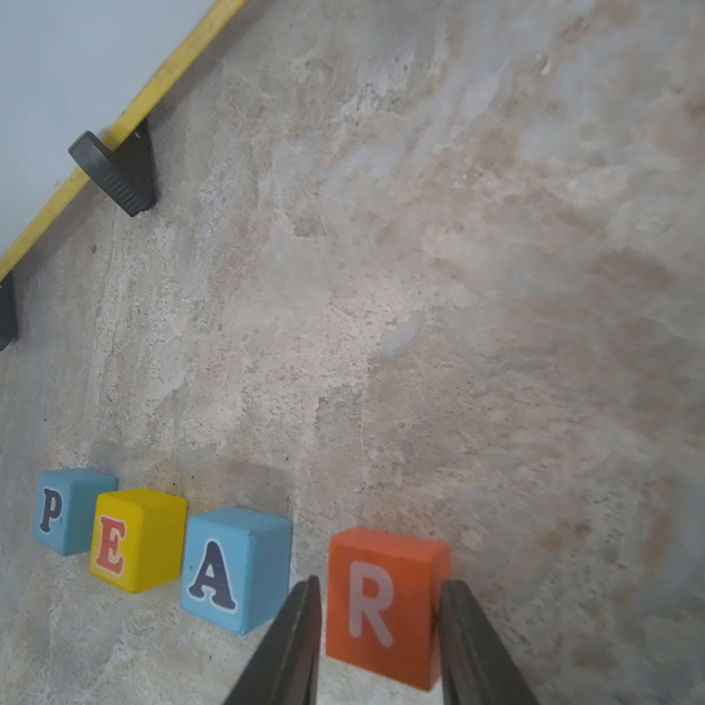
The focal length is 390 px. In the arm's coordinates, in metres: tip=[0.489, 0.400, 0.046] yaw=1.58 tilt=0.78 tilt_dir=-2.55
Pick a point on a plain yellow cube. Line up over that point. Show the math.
Plain yellow cube: pixel (140, 517)
Where the gripper would land: (385, 595)
Offset right in the image ≈ -0.104 m
Offset up in the image ≈ 0.008 m
Image right, in the arm's axes = (cos(yaw), sin(yaw)) = (cos(1.58), sin(1.58)) = (-0.009, 1.000)
Image up, in the arm's axes = (-sin(yaw), cos(yaw)) = (-1.000, -0.009)
Move = offset right × image right + offset up × image up = -0.104 × (-0.009, 1.000) + 0.008 × (-1.000, -0.009) = (-0.007, -0.104) m
New position = tip + move = (0.489, 0.400) + (-0.007, -0.104) = (0.482, 0.296) m
Length of the move = √((-0.007)² + (-0.104)²) = 0.104 m
Lined up already (within 0.02 m)? 0.104 ≥ 0.02, so no
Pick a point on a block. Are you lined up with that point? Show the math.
Block: pixel (238, 541)
Where the gripper would land: (385, 595)
Offset right in the image ≈ -0.052 m
Offset up in the image ≈ 0.005 m
Image right, in the arm's axes = (cos(yaw), sin(yaw)) = (cos(1.58), sin(1.58)) = (-0.009, 1.000)
Image up, in the arm's axes = (-sin(yaw), cos(yaw)) = (-1.000, -0.009)
Move = offset right × image right + offset up × image up = -0.052 × (-0.009, 1.000) + 0.005 × (-1.000, -0.009) = (-0.005, -0.052) m
New position = tip + move = (0.489, 0.400) + (-0.005, -0.052) = (0.484, 0.348) m
Length of the move = √((-0.005)² + (-0.052)²) = 0.052 m
Lined up (within 0.02 m)? 0.052 ≥ 0.02, so no
